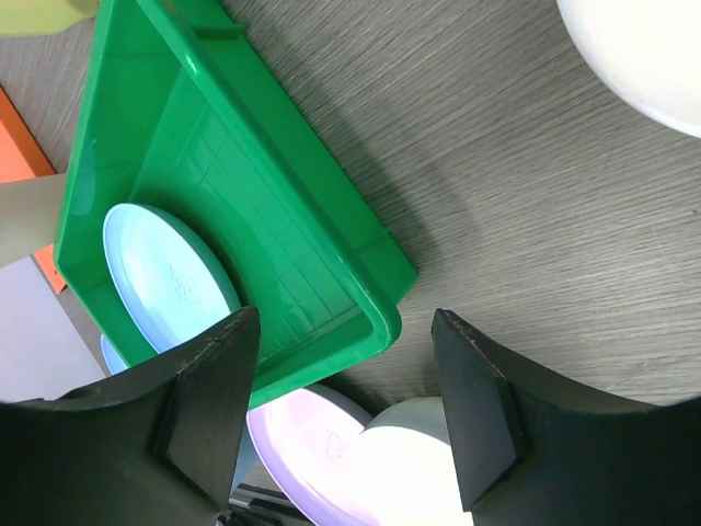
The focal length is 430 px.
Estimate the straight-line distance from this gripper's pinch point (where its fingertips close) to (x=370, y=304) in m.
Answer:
0.06

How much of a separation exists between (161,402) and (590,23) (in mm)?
140

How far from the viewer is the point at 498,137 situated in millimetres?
204

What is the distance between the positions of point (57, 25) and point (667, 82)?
0.39m

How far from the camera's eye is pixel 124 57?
0.864ft

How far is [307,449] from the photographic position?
1.407ft

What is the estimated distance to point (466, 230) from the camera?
234 millimetres

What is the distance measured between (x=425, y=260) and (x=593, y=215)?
0.09 metres

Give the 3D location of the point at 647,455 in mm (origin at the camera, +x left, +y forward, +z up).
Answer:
(-33, 47, -21)

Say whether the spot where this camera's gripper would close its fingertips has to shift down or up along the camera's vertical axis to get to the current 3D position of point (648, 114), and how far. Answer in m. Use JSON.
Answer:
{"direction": "up", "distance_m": 0.059}

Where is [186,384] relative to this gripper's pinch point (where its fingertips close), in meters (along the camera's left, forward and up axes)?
(0.030, -0.065, -0.006)

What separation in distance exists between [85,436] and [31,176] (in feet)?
1.90

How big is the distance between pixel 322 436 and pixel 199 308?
174 mm

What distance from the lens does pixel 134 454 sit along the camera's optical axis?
0.211 feet

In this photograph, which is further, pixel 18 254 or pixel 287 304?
pixel 18 254

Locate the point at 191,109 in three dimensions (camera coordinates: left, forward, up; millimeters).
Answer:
(121, 320, 115)

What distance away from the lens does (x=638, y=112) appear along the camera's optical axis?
170 millimetres

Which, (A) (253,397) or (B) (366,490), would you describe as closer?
(B) (366,490)

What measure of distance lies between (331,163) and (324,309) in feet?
0.39

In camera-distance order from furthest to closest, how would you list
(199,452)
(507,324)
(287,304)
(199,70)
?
(287,304), (507,324), (199,70), (199,452)

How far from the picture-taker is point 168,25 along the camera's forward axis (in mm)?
210

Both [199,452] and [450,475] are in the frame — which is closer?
[199,452]

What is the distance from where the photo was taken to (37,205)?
1.389ft

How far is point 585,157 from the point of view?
7.34 inches

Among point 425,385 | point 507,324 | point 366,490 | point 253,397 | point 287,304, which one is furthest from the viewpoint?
point 287,304

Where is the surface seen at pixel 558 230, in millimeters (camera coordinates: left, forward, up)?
(-100, 206, 15)

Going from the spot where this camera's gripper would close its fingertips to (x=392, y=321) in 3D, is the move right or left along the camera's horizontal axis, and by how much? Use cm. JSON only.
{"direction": "right", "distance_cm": 2.3}
